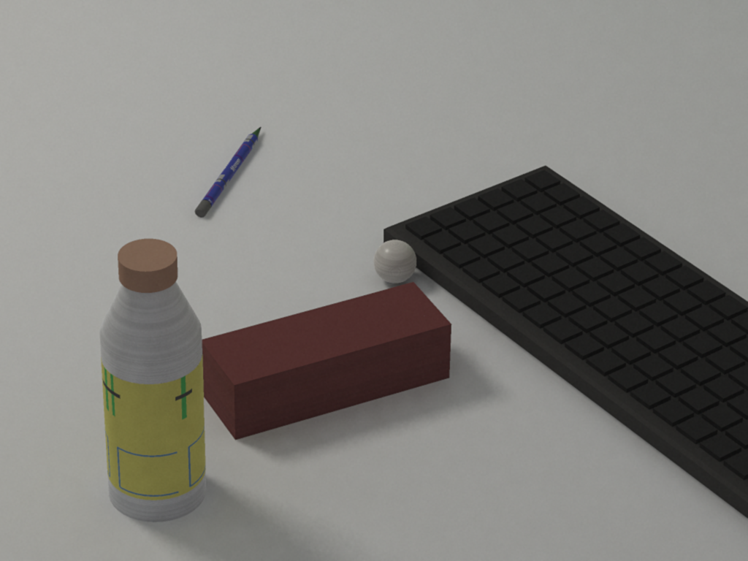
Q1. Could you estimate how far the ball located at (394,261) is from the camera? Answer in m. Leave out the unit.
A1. 1.48

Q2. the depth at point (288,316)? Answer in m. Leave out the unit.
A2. 1.40

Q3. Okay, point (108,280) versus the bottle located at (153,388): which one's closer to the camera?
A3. bottle located at (153,388)

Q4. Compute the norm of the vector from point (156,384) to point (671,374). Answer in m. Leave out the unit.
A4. 0.31

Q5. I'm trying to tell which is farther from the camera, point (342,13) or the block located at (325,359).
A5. point (342,13)

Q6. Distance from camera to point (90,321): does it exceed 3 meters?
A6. Nope.

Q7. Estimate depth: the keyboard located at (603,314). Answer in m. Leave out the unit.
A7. 1.45

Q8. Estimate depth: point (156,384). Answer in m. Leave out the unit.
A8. 1.26

